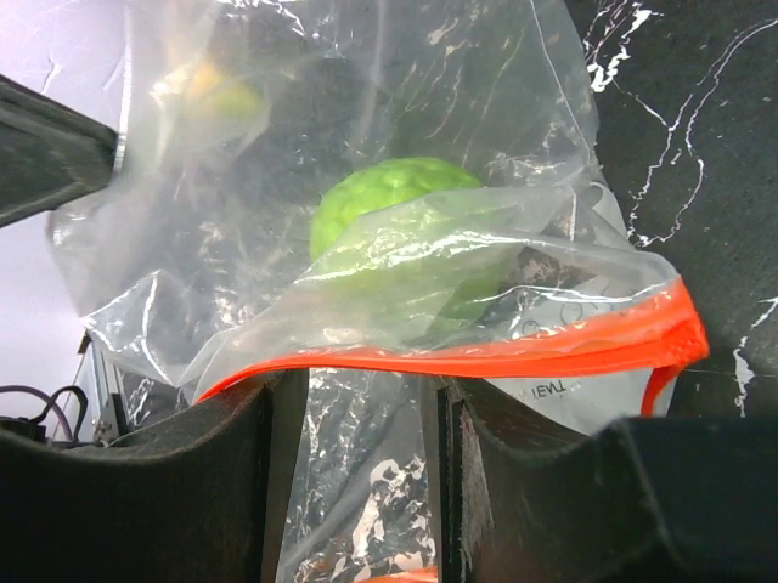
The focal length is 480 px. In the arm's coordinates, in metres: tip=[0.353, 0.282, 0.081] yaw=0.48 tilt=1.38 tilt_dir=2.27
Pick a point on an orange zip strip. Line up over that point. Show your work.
Orange zip strip: pixel (663, 327)
Going straight down, the gripper lands at: (485, 380)
Gap right in the picture ~ 0.072 m
Gap up in the picture ~ -0.002 m
Picture right, in the arm's axes = (cos(yaw), sin(yaw)) = (cos(0.48), sin(0.48)) = (0.887, 0.462)
Picture up, in the arm's axes = (-sin(yaw), cos(yaw)) = (-0.462, 0.887)
Move = gap right * picture right + gap up * picture up = 0.072 * (0.887, 0.462) + (-0.002) * (-0.462, 0.887) = (0.065, 0.031) m
Goal = tip + move = (0.353, 0.282) + (0.065, 0.031) = (0.418, 0.313) m
Length of the move = sqrt(0.065**2 + 0.031**2) = 0.072 m
Already lined up (within 0.02 m)? 0.072 >= 0.02, so no
